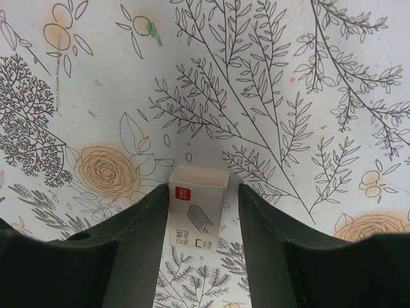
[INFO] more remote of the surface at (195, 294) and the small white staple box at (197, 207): surface at (195, 294)
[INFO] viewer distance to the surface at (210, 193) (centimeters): 13
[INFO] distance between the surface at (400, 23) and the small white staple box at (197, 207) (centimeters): 12
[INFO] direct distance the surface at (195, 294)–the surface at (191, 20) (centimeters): 21
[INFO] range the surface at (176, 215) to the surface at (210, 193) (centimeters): 3
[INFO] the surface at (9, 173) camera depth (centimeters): 17
